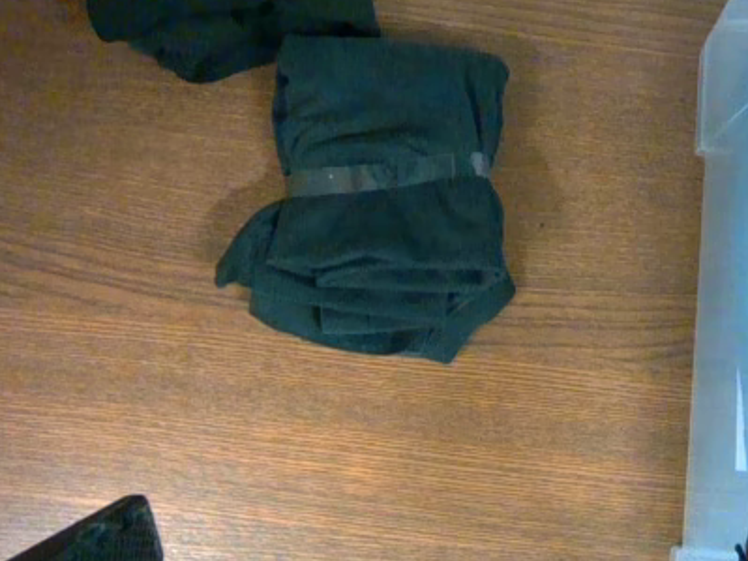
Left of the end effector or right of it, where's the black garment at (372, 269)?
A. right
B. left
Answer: B. left
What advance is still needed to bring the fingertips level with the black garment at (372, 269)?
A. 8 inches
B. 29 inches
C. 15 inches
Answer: A. 8 inches
